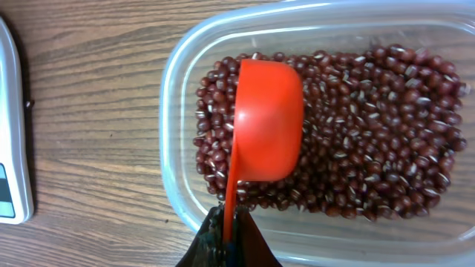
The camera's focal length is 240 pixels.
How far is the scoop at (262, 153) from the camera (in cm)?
11.1
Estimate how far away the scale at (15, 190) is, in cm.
22.6
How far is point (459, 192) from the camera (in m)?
0.16
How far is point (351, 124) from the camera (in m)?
0.14
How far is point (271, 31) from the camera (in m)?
0.17
